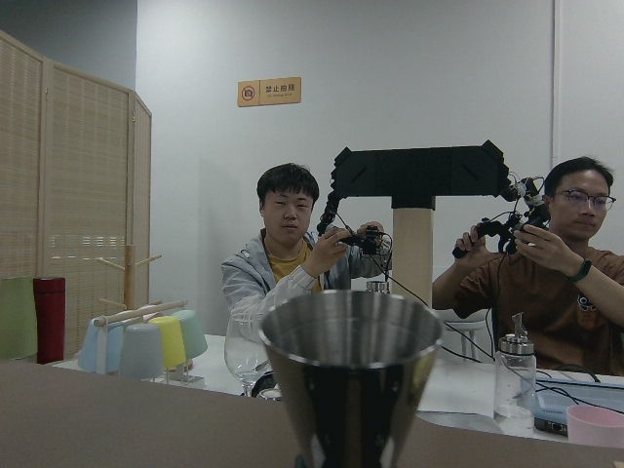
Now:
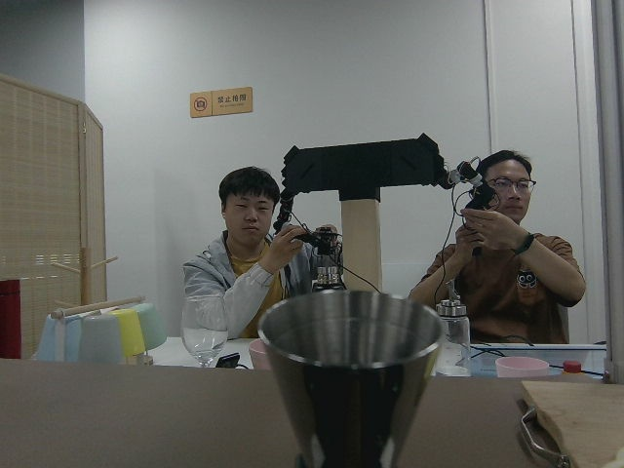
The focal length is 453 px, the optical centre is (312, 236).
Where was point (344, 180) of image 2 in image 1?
[398, 187]
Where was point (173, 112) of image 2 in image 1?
[220, 101]
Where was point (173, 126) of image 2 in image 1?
[219, 115]
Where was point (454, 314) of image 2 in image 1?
[520, 352]
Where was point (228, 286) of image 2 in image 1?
[267, 287]
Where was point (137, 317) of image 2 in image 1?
[179, 325]
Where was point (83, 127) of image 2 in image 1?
[132, 115]
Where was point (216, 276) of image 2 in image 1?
[255, 276]
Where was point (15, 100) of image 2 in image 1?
[68, 88]
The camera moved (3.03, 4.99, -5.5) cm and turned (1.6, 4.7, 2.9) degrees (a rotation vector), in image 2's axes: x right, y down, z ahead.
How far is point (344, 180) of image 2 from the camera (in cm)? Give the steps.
In image 1: (398, 187)
Lens distortion: small
Corrected for the turn = (398, 187) rotated by (-1.6, -4.7, -2.9) degrees = (358, 197)
Shift in y = 197 - 180 = 17 px
Pixels from centre = 197 - 236 = -39 px
Depth = (focal length * move down - pixels from centre * move ahead) / shift = (453 * 4.99 - (-39) * (-5.5)) / 17 = (2260.47 - 214.5) / 17 = 2045.97 / 17 = 120.4 cm
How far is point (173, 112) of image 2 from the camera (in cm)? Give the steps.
In image 1: (220, 101)
Lens distortion: small
Corrected for the turn = (220, 101) rotated by (-1.6, -4.7, -2.9) degrees = (175, 118)
Shift in y = 118 - 112 = 6 px, too small to triangulate
Depth: about 280.8 cm
